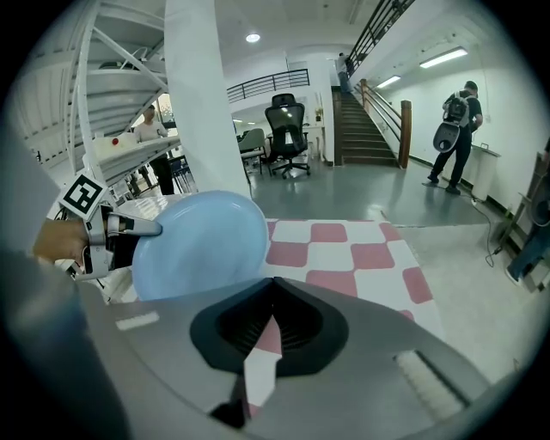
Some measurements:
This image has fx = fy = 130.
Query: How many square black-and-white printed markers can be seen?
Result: There is one square black-and-white marker.
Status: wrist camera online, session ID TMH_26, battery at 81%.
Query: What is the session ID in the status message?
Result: The session ID is TMH_26.
Query: Depth to the staircase at (365, 130), please.
Result: 7.8ft
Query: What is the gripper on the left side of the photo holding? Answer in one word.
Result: Plate
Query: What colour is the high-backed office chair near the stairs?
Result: The high-backed office chair is black.
